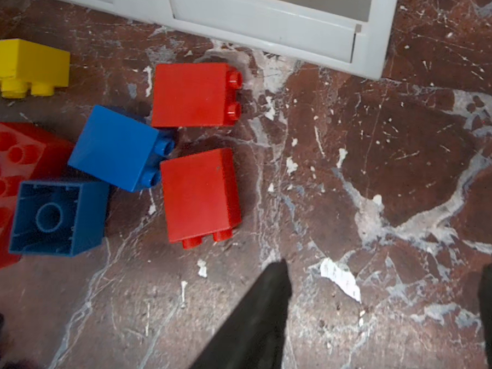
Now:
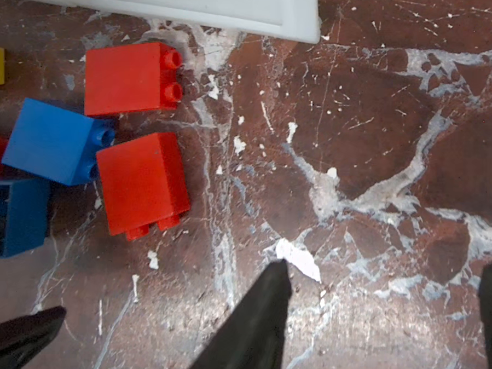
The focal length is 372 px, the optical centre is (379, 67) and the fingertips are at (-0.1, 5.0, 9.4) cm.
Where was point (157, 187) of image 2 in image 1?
[214, 200]
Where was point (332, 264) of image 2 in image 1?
[372, 286]
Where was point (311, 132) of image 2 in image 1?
[360, 159]
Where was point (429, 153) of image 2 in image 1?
[469, 188]
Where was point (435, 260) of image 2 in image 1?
[469, 291]
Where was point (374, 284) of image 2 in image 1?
[411, 308]
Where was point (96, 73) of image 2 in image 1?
[163, 87]
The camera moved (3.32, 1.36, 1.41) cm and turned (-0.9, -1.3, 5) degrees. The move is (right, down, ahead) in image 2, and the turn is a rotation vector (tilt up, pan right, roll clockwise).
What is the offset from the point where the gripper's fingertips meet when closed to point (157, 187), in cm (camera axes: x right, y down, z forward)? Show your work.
In image 1: (214, 200)
Lens distortion: small
With the camera's turn undone = (214, 200) rotated by (0.9, 1.3, -5) degrees = (237, 206)
Parallax in x = 237 - 157 = 80 px
Pixels from centre = 237 - 379 = -142 px
Depth = (focal length × move right - pixels from centre × move ahead) / parallax = (372 × 3.32 - (-142) × 1.41) / 80 = (1235.04 - (-200.22)) / 80 = 1435.26 / 80 = 17.9 cm
Right of the camera ≈ -10.7 cm
Down from the camera ≈ 5.4 cm
From the fingertips = (right, down, depth) - fingertips = (-10.7, 5.4, 17.9) - (-0.1, 5.0, 9.4) = (-10.6, 0.4, 8.5) cm
Is that point where the fingertips would close? no
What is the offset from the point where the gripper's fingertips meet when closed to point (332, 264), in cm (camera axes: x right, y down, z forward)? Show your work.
In image 1: (372, 286)
Lens distortion: small
With the camera's turn undone = (372, 286) rotated by (0.9, 1.3, -5) degrees = (399, 278)
Parallax in x = 399 - 332 = 67 px
Pixels from centre = 399 - 379 = 20 px
Depth = (focal length × move right - pixels from centre × move ahead) / parallax = (372 × 3.32 - 20 × 1.41) / 67 = (1235.04 - 28.2) / 67 = 1206.84 / 67 = 18.0 cm
Right of the camera ≈ -2.3 cm
Down from the camera ≈ 9.0 cm
From the fingertips = (right, down, depth) - fingertips = (-2.3, 9.0, 18.0) - (-0.1, 5.0, 9.4) = (-2.2, 4.0, 8.6) cm
Is that point where the fingertips would close? no
